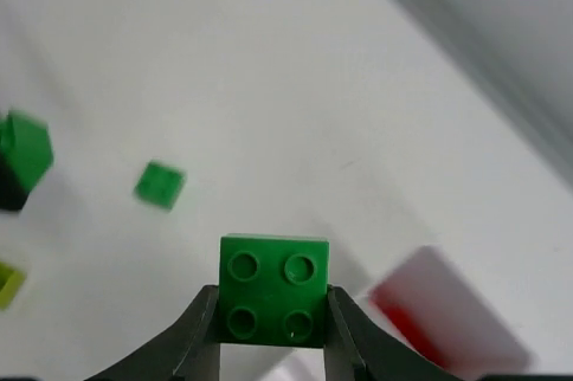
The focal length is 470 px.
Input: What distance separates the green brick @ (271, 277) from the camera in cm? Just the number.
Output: 13.3
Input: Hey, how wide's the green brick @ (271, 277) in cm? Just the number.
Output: 3.0
